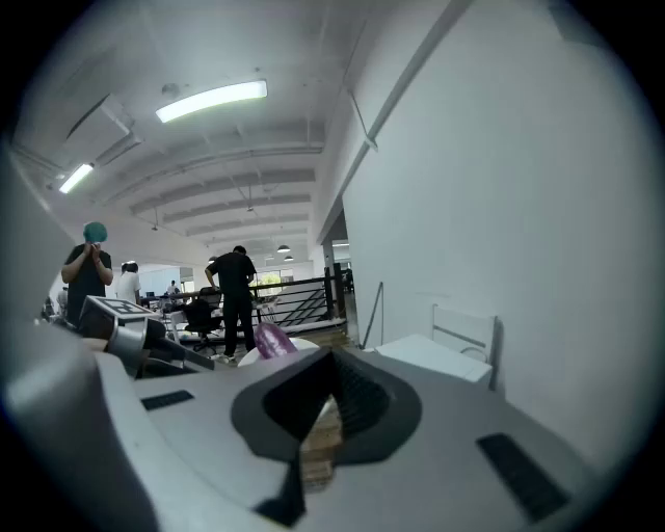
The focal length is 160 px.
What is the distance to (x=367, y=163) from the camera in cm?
123.5

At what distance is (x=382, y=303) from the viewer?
1250 mm

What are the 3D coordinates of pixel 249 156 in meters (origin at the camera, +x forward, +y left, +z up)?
(2.126, 1.411, 1.862)

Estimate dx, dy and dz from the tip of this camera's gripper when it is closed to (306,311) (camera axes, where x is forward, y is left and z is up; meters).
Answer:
(2.980, 0.563, -0.832)

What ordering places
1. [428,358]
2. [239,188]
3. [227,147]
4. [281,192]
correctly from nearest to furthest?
[428,358] < [227,147] < [239,188] < [281,192]

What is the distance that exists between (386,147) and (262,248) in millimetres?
5130

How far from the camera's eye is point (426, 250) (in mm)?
756

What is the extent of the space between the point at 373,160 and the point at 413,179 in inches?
21.15

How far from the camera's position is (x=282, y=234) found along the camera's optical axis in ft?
17.329

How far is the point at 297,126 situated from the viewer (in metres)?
1.965

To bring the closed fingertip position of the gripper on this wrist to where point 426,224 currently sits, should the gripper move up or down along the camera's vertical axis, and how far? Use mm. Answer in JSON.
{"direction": "up", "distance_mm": 273}

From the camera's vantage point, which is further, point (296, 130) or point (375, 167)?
point (296, 130)

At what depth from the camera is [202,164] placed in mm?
1890

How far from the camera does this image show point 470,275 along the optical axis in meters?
0.519

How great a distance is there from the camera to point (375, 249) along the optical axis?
130.0cm

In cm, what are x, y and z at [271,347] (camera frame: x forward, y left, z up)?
(16.9, 7.5, -9.6)

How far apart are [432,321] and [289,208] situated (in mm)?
4949

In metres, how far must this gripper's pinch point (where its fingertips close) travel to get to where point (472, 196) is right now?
0.722

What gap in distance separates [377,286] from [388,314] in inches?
10.11

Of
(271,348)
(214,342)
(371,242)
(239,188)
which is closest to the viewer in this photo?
(271,348)

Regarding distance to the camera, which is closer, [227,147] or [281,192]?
[227,147]

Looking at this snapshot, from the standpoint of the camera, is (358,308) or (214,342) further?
(214,342)

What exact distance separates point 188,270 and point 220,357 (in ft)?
14.751

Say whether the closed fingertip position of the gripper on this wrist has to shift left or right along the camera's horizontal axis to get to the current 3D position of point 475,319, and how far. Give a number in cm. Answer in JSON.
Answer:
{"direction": "right", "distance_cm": 56.0}

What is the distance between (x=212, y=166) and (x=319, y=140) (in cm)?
225.4

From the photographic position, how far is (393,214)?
99.9 cm

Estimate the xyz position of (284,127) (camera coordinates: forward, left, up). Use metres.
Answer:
(1.921, 0.784, 2.201)
